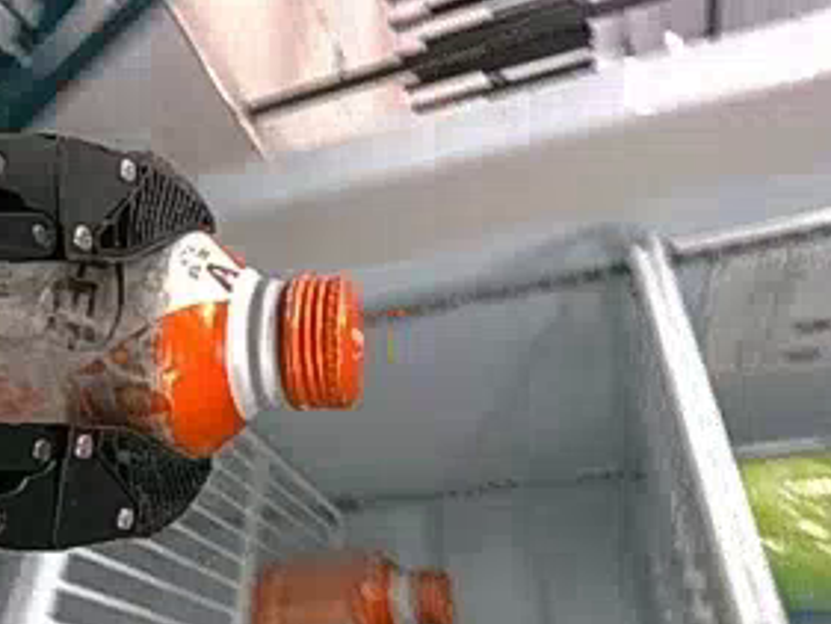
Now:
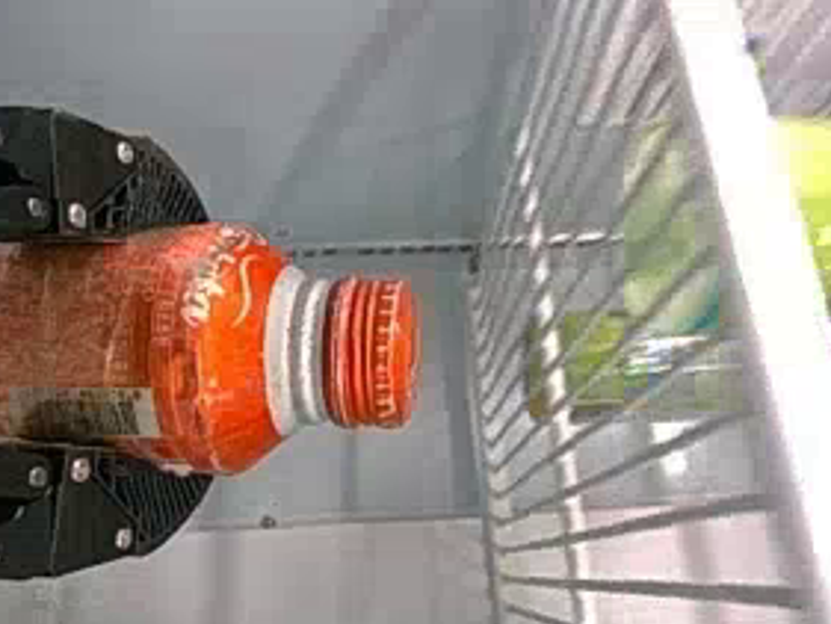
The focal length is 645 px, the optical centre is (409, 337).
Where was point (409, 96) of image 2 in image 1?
[558, 387]
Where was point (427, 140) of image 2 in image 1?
[578, 409]
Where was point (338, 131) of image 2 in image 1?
[510, 412]
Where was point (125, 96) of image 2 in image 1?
[365, 413]
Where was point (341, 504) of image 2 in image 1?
out of view
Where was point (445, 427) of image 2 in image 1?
out of view
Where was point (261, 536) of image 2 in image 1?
out of view
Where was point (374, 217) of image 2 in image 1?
[547, 459]
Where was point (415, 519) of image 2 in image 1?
out of view
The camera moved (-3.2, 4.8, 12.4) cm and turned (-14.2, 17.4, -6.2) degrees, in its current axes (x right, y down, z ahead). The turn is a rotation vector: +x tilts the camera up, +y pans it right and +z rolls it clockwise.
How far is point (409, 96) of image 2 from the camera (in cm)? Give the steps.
Match in image 1: (558, 387)
Lens distortion: small
Corrected for the turn = (558, 387) rotated by (14.2, -17.4, 6.2) degrees = (362, 231)
Shift in y = 231 - 96 = 135 px
Pixels from centre = 231 - 337 = -106 px
Depth = (focal length * move down - pixels from centre * move ahead) / shift = (645 * 4.8 - (-106) * 12.4) / 135 = (3096 - (-1314.4)) / 135 = 4410.4 / 135 = 32.7 cm
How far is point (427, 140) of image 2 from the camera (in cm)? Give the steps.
Match in image 1: (578, 409)
Lens distortion: small
Corrected for the turn = (578, 409) rotated by (14.2, -17.4, 6.2) degrees = (378, 254)
Shift in y = 254 - 140 = 114 px
Pixels from centre = 254 - 337 = -83 px
Depth = (focal length * move down - pixels from centre * move ahead) / shift = (645 * 4.8 - (-83) * 12.4) / 114 = (3096 - (-1029.2)) / 114 = 4125.2 / 114 = 36.2 cm
